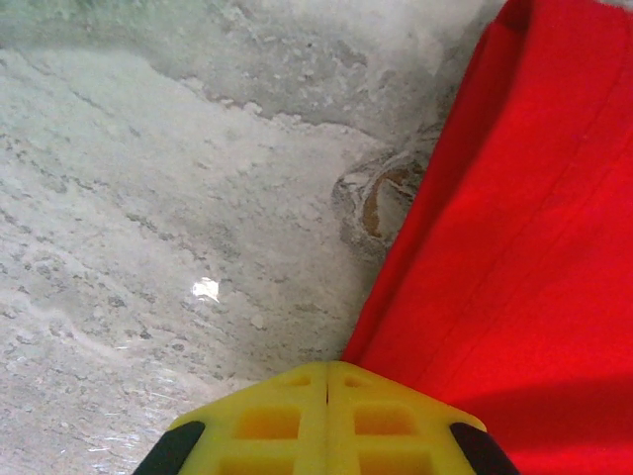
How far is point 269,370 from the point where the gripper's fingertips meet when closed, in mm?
14

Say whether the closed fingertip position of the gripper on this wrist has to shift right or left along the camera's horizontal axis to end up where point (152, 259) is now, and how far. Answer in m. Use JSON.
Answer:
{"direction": "left", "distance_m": 0.038}

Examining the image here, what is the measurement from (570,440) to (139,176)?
122 millimetres

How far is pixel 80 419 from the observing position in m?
0.102

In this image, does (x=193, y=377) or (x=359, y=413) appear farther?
(x=193, y=377)

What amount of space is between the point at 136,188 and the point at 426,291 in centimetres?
6.3

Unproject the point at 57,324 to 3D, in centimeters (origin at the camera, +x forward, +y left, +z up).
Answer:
(9.1, 6.2, -2.0)

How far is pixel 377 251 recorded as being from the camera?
0.082 metres

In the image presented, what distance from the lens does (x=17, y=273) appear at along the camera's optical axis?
0.086 meters

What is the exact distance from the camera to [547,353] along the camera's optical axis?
0.293 feet

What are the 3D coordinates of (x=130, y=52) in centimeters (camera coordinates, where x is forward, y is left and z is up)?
(6.9, 3.4, 3.3)

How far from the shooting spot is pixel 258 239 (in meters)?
0.081

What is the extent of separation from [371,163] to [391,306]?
0.098ft

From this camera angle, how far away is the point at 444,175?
0.236ft

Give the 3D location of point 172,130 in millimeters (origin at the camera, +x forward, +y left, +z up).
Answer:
(73, 28, 21)

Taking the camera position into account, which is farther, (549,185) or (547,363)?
(547,363)

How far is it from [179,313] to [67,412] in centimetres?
4.6

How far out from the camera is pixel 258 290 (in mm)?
86

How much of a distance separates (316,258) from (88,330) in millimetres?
57

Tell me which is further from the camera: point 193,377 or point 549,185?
point 193,377

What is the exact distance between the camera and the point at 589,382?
0.307 ft

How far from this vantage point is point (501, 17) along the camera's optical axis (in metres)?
0.064

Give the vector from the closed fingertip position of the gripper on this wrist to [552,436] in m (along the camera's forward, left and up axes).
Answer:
(0.007, -0.059, -0.017)

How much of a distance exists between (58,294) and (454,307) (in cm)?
8.8

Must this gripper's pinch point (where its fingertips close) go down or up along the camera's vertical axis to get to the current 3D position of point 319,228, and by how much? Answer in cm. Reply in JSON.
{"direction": "up", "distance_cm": 3.7}
